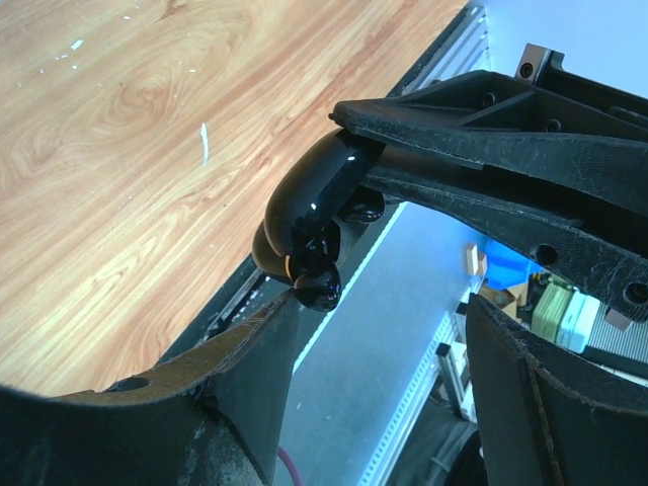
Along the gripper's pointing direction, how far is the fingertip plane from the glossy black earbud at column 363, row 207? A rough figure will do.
Roughly 0.03 metres ahead of the tips.
